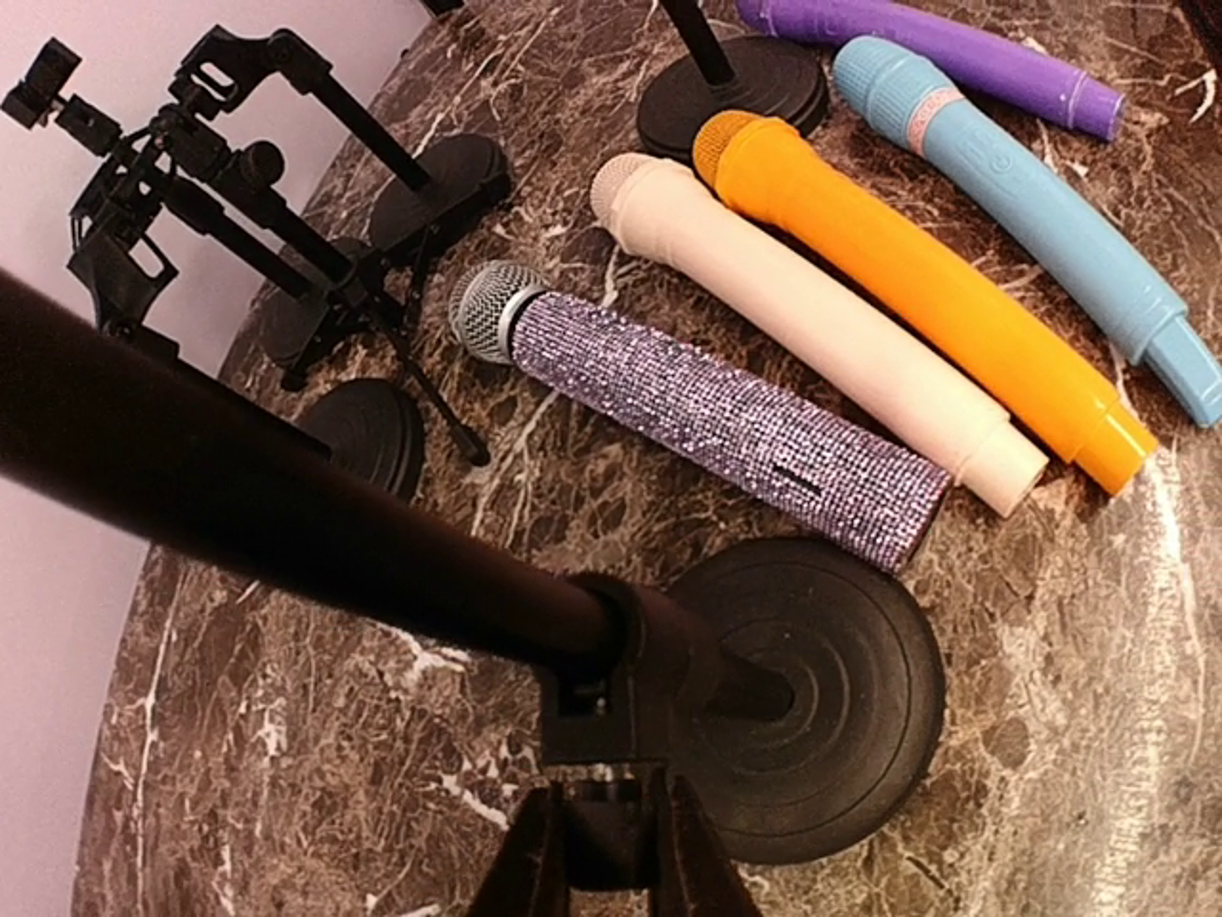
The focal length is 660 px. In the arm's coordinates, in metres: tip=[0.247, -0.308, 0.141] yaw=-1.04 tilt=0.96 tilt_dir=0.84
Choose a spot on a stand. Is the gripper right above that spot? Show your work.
Stand: at (760, 75)
Spot straight below the gripper: (610, 808)
Offset right in the image ≈ 0.054 m
Offset up in the image ≈ 0.330 m
Image right, in the arm's axes = (cos(yaw), sin(yaw)) = (cos(-1.04), sin(-1.04)) = (0.506, -0.862)
Image up, in the arm's axes = (-sin(yaw), cos(yaw)) = (0.862, 0.506)
Move = offset right · image right + offset up · image up = 0.054 · (0.506, -0.862) + 0.330 · (0.862, 0.506) = (0.312, 0.120) m
New position = tip + move = (0.247, -0.308) + (0.312, 0.120) = (0.559, -0.188) m
Length of the move = √(0.312² + 0.120²) = 0.334 m
Lined up (within 0.02 m)? 0.334 ≥ 0.02, so no
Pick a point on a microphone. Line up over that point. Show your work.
Microphone: at (892, 86)
Spot straight below the gripper: (610, 808)
Offset right in the image ≈ 0.109 m
Offset up in the image ≈ 0.262 m
Image right, in the arm's axes = (cos(yaw), sin(yaw)) = (cos(-1.04), sin(-1.04)) = (0.506, -0.862)
Image up, in the arm's axes = (-sin(yaw), cos(yaw)) = (0.862, 0.506)
Move = offset right · image right + offset up · image up = 0.109 · (0.506, -0.862) + 0.262 · (0.862, 0.506) = (0.281, 0.039) m
New position = tip + move = (0.247, -0.308) + (0.281, 0.039) = (0.528, -0.269) m
Length of the move = √(0.281² + 0.039²) = 0.284 m
Lined up to begin with (within 0.02 m)? 0.284 ≥ 0.02, so no
